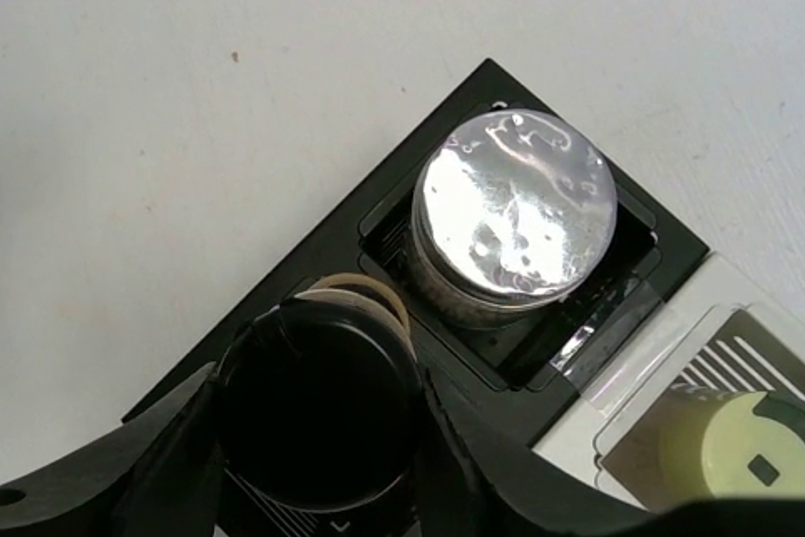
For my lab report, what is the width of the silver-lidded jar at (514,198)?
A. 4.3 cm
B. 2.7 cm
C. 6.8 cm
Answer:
C. 6.8 cm
